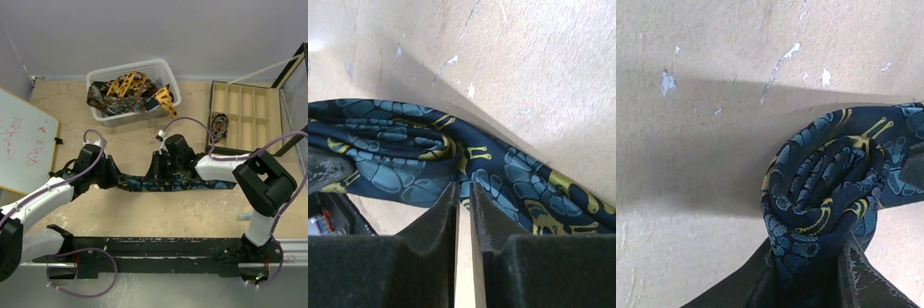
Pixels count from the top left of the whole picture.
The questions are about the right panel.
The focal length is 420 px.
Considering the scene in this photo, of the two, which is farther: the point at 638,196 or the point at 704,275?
the point at 704,275

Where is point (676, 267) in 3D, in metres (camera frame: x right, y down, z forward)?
(-0.040, 0.050, 0.187)

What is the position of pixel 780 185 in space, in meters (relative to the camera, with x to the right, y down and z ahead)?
(0.004, 0.011, 0.139)

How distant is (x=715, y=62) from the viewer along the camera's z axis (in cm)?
16.8

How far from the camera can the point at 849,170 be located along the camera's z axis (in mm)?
157

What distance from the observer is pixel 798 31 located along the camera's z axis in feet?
0.590

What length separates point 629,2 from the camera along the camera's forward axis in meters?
0.150

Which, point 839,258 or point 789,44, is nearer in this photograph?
point 839,258

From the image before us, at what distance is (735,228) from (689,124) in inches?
2.13

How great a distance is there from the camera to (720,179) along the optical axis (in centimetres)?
18.4

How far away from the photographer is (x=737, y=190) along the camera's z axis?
0.622 ft

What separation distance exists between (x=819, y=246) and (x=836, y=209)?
0.017 meters

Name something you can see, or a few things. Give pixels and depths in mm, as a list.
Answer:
- small roll [826, 186]: 147 mm

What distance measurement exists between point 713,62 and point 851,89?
0.070 m

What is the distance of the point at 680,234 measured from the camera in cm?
18.3

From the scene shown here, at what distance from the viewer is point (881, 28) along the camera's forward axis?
0.199 metres

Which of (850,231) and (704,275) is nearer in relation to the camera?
(850,231)

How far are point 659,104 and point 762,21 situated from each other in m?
0.052
